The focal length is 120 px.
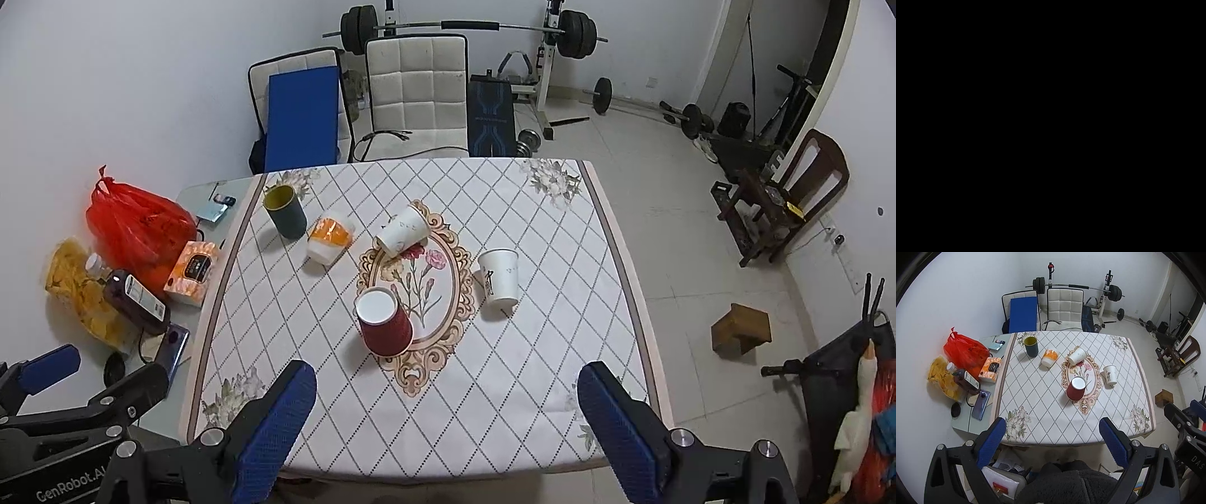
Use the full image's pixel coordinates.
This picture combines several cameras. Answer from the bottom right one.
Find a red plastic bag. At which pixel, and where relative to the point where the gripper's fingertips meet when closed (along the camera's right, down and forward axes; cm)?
(964, 350), offset (-45.5, -20.8, 34.8)

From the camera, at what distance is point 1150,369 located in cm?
146.3

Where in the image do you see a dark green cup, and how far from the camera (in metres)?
[1031, 346], 0.571 metres

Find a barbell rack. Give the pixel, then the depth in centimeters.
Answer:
(1106,290), 138.9 centimeters

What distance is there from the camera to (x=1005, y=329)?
1152mm

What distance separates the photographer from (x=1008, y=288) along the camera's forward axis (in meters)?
1.044

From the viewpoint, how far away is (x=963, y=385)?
18.03 inches

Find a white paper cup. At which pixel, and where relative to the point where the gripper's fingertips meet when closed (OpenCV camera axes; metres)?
(1077,356), offset (0.130, -0.172, 0.451)

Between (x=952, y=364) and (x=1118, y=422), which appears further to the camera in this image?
(x=1118, y=422)

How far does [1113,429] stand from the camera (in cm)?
8.7

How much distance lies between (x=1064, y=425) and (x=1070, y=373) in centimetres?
25.7

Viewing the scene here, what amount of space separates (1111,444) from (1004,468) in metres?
1.095

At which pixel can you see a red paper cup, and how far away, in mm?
(1075, 389), 453 mm

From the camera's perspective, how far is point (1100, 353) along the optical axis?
0.663 metres

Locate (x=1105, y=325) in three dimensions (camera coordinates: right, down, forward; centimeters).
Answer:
(102.5, -109.9, 191.0)

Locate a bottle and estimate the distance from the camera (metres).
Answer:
[965,378], 0.435 metres

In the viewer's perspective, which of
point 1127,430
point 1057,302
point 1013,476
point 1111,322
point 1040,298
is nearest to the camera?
point 1127,430

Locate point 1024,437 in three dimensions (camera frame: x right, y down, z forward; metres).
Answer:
(-0.114, 0.231, 0.465)

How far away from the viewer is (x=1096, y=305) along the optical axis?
1913 millimetres

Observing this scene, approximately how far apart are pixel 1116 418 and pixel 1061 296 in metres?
1.227

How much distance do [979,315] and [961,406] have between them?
68.5cm

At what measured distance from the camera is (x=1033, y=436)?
467 mm

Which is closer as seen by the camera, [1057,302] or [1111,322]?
[1057,302]
